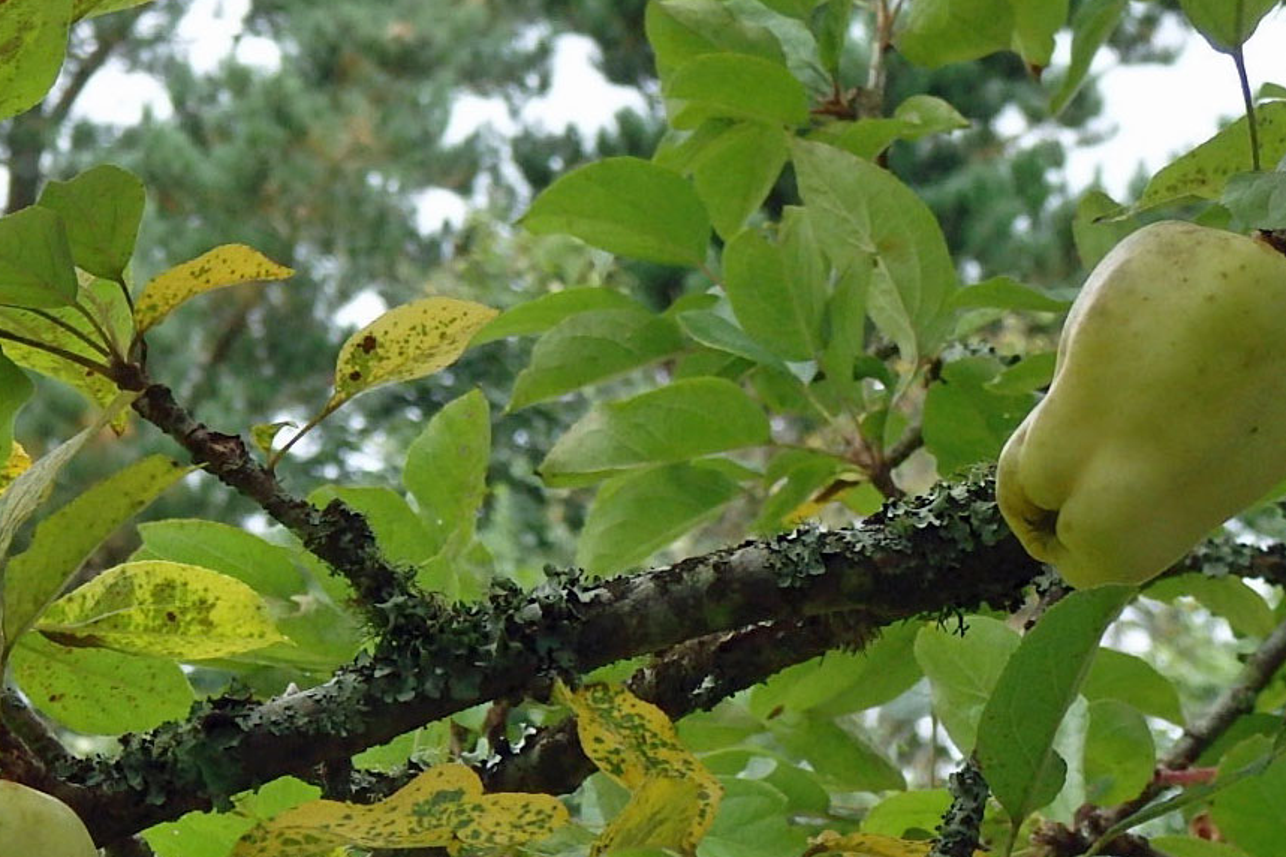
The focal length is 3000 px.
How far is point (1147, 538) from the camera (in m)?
0.665
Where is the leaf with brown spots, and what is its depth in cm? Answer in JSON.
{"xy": [401, 824], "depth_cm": 66.6}
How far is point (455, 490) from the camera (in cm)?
95.4
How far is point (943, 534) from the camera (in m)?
0.781
